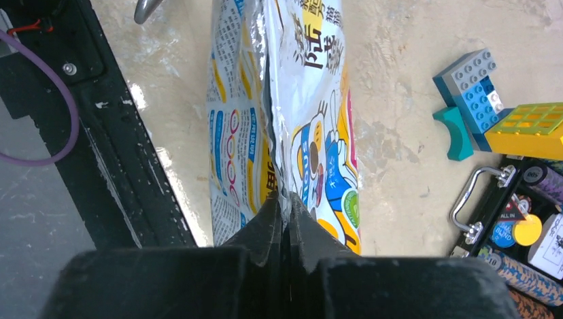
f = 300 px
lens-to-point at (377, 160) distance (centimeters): 42
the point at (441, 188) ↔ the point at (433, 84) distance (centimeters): 16
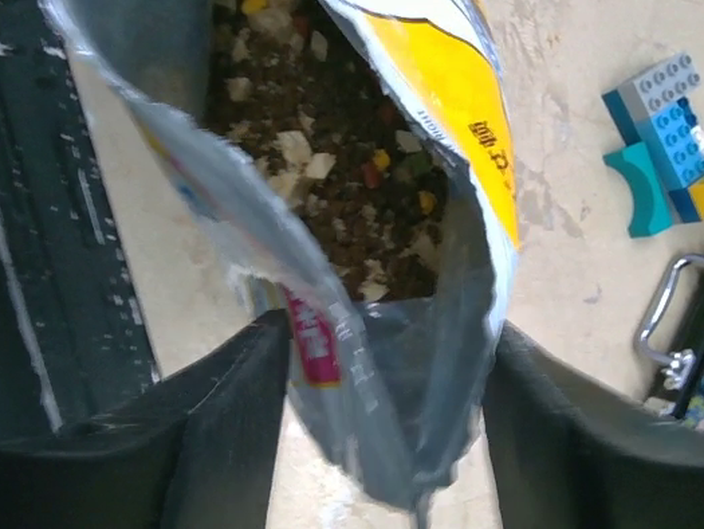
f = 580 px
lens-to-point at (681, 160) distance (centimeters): 45
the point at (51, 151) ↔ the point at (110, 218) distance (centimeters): 5
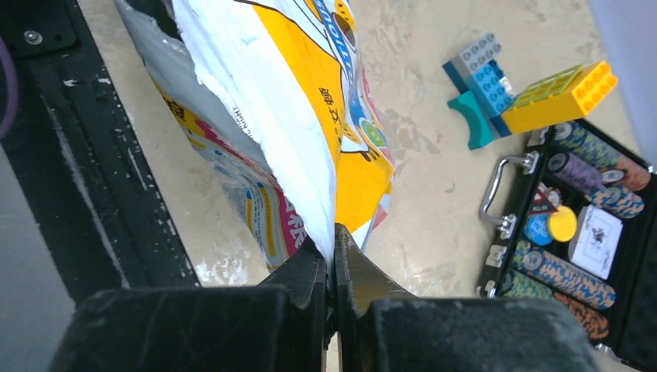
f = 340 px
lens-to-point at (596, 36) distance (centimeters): 55
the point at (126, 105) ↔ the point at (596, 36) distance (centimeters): 70
